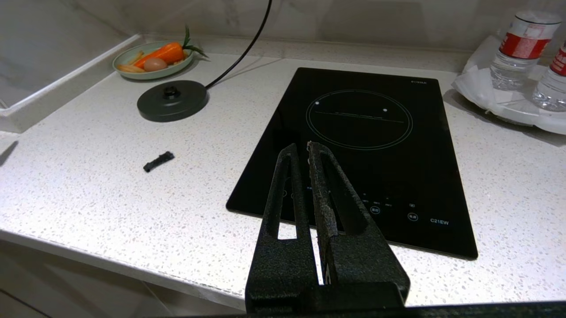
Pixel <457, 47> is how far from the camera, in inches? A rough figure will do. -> 24 inches
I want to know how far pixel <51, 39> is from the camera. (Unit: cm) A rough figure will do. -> 58 centimetres
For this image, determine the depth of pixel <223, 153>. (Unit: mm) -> 477 millimetres
